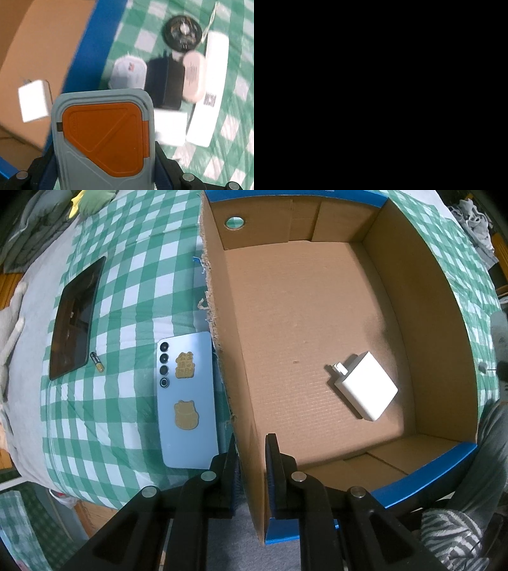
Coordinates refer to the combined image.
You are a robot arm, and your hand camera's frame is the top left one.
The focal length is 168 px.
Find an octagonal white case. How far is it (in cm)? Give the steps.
Pixel: (128, 71)
Endpoints: (112, 71), (146, 72)
Span in the image = sqrt((146 - 112)^2 + (72 - 71)^2) = 34 px
True span: about 4.9 cm
Distance = focal length * true span / span in the image = 168 * 4.9 / 34 = 24.2 cm
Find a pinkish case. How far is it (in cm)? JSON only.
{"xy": [194, 77], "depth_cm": 20.0}
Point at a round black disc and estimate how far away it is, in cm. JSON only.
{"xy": [184, 32], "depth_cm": 21.0}
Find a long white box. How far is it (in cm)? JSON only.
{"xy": [211, 92], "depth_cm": 20.8}
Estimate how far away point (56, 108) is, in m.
0.10
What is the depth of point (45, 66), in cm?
27.7
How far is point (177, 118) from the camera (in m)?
0.20
